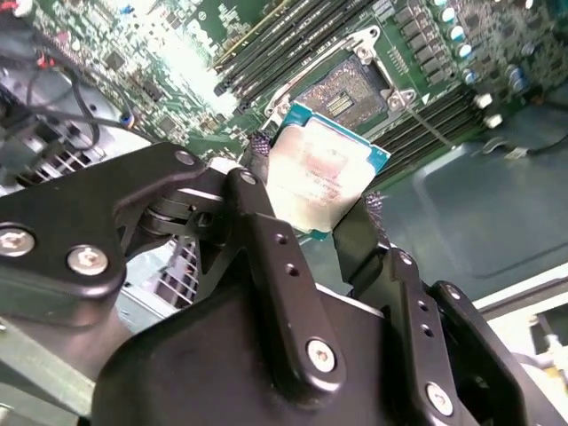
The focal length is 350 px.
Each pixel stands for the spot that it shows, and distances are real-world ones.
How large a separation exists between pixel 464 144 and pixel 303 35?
160 millimetres

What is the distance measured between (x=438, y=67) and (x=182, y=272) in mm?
281

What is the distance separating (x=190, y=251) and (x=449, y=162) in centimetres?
26.0

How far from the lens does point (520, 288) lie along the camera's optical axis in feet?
0.588

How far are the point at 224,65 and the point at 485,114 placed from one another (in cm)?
19.9

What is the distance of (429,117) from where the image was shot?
10.98 inches

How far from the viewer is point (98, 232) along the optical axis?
0.220 feet

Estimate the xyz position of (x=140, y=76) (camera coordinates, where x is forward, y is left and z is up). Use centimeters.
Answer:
(26.9, 10.9, 10.3)

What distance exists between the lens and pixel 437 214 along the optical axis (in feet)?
0.862

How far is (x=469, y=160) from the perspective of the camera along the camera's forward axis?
0.281 m

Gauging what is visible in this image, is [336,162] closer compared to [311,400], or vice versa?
[311,400]

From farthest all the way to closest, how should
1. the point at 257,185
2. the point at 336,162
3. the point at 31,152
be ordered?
the point at 31,152 > the point at 336,162 > the point at 257,185

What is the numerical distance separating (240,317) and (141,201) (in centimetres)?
3.8

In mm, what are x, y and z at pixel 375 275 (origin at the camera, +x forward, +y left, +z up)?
(120, -32, -22)

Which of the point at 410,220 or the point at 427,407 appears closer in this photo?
the point at 427,407

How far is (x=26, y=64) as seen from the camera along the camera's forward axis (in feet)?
0.828

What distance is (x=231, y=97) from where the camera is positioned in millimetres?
268

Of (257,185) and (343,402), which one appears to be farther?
(257,185)

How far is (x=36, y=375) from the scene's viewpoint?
0.058 m

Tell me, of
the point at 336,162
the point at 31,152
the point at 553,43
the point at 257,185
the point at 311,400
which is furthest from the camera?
the point at 553,43

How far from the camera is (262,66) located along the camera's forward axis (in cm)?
25.8

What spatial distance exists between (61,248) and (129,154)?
0.125ft

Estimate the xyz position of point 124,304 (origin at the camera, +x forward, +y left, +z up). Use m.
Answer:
(0.300, 0.135, -0.080)
